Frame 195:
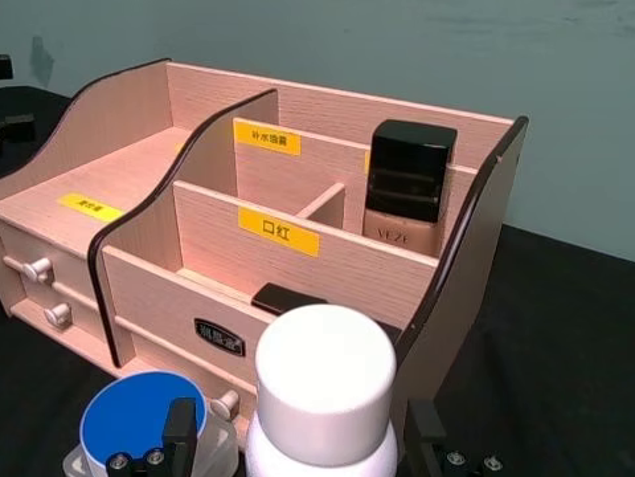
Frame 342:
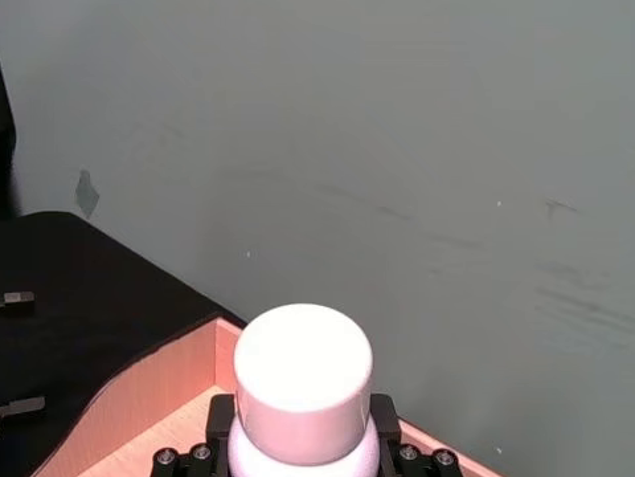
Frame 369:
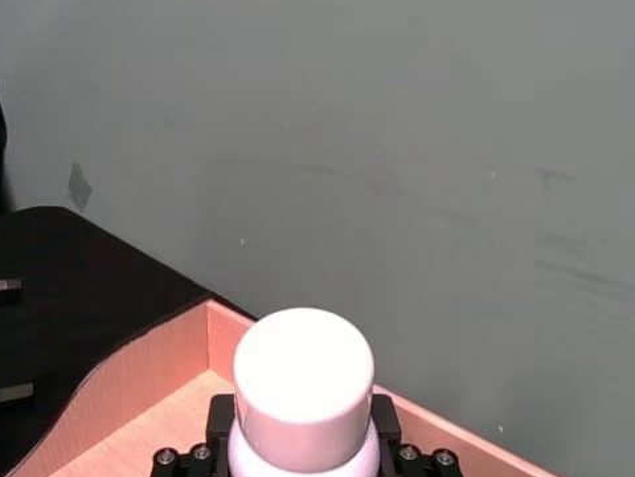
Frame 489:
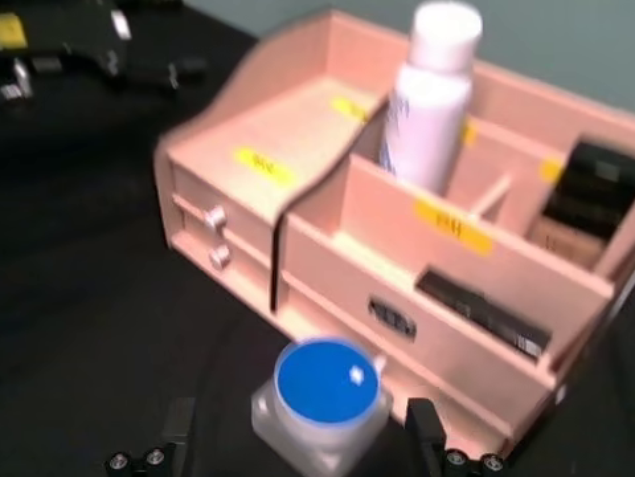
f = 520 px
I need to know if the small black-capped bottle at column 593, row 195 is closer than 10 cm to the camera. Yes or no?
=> No
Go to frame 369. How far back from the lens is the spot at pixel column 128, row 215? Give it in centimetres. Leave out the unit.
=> 67.9
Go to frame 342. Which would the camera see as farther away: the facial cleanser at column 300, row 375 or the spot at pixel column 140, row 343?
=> spot at pixel column 140, row 343
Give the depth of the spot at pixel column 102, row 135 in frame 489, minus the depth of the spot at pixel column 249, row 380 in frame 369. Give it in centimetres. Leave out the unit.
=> 39.0
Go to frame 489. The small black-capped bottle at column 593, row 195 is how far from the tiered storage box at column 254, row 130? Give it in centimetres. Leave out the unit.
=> 22.2
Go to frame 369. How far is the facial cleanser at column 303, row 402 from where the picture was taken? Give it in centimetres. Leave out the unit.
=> 11.5
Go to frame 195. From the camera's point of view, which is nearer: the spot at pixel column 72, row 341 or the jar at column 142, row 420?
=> jar at column 142, row 420
